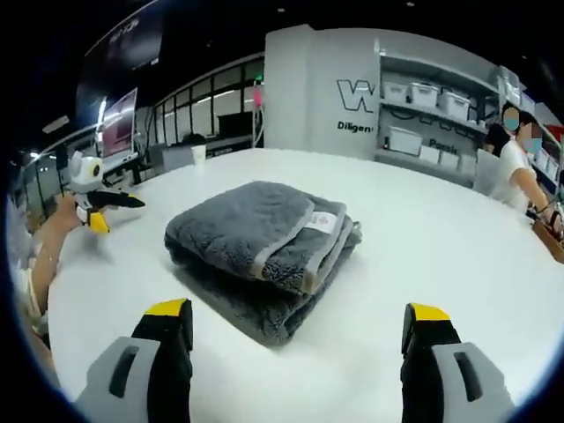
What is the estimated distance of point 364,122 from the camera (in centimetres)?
210.4

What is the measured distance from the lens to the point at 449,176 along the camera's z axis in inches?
66.85

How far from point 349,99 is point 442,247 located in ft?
8.250

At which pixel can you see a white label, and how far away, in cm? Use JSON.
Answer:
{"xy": [322, 222], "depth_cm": 19.0}

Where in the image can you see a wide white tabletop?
[458,264]

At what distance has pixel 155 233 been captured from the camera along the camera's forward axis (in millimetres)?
273

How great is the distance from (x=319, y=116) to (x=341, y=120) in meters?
0.320

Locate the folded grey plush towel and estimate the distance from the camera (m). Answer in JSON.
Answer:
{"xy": [264, 251], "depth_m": 0.132}

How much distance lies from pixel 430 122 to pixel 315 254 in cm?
262.9

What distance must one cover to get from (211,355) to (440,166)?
2.238 metres

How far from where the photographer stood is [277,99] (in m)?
2.264

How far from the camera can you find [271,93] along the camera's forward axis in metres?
2.249

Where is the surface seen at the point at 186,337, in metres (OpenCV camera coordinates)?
(-0.056, 0.063, 0.072)

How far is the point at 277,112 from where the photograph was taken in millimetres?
2360

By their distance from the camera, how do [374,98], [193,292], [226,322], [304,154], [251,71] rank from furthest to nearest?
[251,71]
[374,98]
[304,154]
[193,292]
[226,322]

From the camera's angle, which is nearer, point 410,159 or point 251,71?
point 410,159

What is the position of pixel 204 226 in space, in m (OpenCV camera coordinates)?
(-0.080, 0.007, 0.157)

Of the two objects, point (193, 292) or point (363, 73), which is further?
point (363, 73)

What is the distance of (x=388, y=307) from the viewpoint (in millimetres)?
160

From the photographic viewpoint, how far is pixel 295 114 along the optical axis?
2271 millimetres
